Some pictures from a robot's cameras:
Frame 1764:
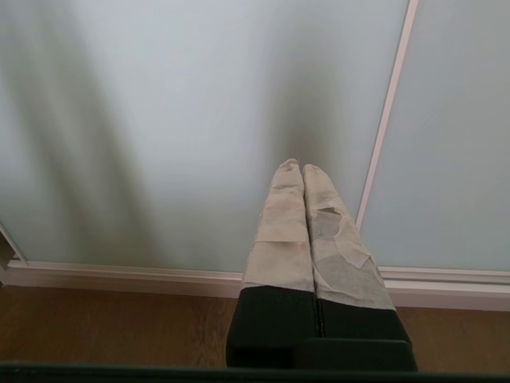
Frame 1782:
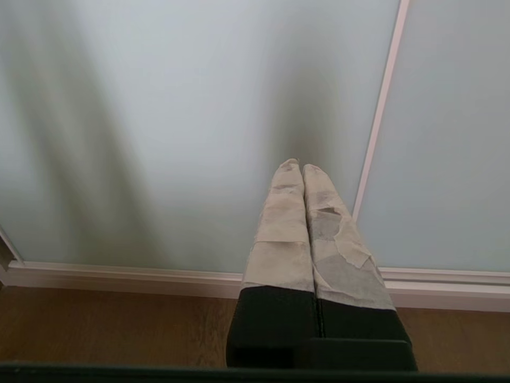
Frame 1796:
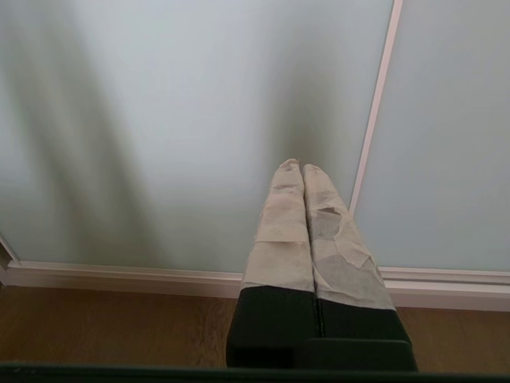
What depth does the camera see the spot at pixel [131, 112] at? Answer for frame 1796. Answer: 0.595 m from the camera.
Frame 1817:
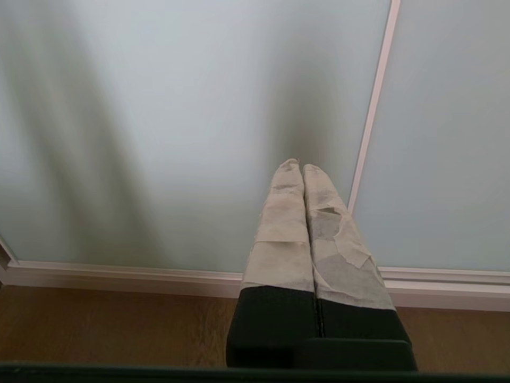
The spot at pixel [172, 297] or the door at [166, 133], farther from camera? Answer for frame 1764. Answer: The spot at pixel [172, 297] is the farther one.
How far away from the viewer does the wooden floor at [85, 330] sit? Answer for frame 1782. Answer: 0.837 m.
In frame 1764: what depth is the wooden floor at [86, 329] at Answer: Looks like 0.838 m.
